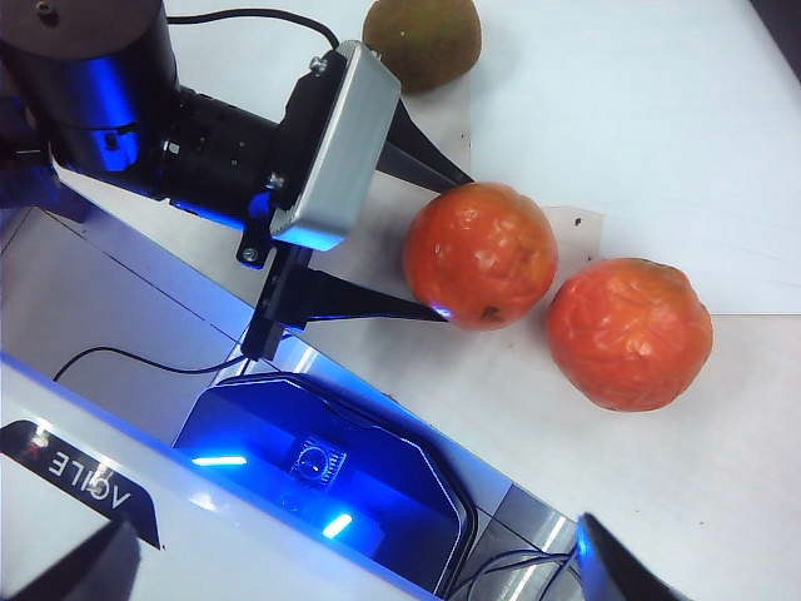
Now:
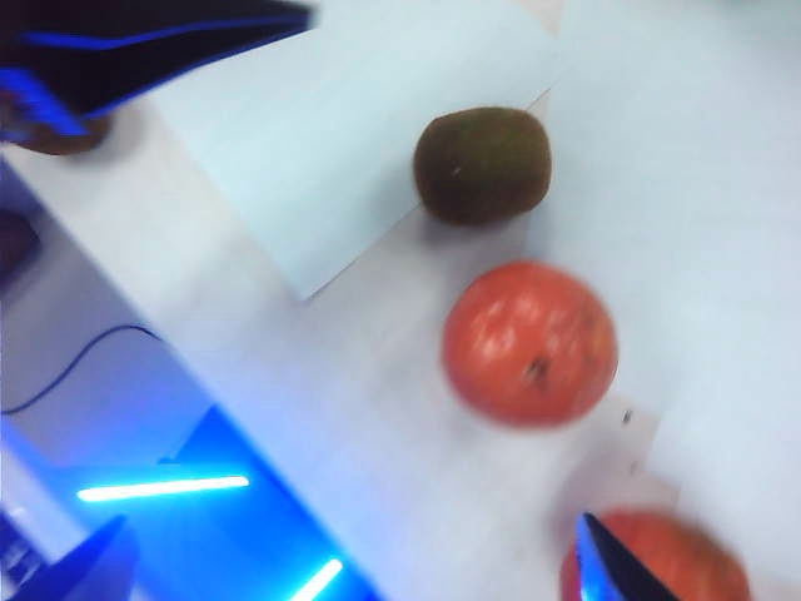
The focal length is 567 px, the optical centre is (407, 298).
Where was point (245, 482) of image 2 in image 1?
[245, 462]
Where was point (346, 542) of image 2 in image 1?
[363, 376]
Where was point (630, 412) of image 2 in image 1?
[579, 217]
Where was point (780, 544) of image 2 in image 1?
[717, 287]
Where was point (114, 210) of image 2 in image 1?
hidden
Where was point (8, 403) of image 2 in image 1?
out of view
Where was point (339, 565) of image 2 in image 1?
[350, 517]
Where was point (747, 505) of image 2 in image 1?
[685, 263]
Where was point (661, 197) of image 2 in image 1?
[573, 42]
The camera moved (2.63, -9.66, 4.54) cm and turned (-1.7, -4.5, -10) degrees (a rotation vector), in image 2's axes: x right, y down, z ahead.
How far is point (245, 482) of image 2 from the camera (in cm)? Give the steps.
Same point in image 1: (245, 462)
Lens distortion: small
Corrected for the turn = (245, 462) rotated by (1.7, 4.5, 10) degrees = (269, 415)
Shift in y = 415 - 482 = -67 px
Pixels from centre = 415 - 298 = 117 px
Depth = (focal length * move down - pixels from centre * move ahead) / shift = (567 * (-9.66) - 117 * 4.54) / (-67) = (-5477.22 - 531.18) / (-67) = -6008.4 / (-67) = 89.7 cm
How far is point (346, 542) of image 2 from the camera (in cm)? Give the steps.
Same point in image 1: (363, 376)
Lens distortion: small
Corrected for the turn = (363, 376) rotated by (1.7, 4.5, 10) degrees = (396, 354)
Shift in y = 354 - 542 = -188 px
Pixels from centre = 354 - 298 = 56 px
Depth = (focal length * move down - pixels from centre * move ahead) / shift = (567 * (-9.66) - 56 * 4.54) / (-188) = (-5477.22 - 254.24) / (-188) = -5731.46 / (-188) = 30.5 cm
